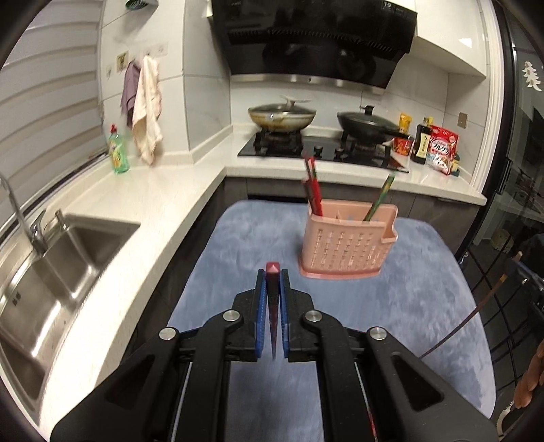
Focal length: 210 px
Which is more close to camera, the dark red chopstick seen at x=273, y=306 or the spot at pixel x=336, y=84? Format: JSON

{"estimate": "dark red chopstick seen at x=273, y=306"}

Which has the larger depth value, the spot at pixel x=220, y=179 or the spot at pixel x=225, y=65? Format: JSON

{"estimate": "spot at pixel x=225, y=65"}

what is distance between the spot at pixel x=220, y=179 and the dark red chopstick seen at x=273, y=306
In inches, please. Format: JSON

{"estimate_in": 25.6}

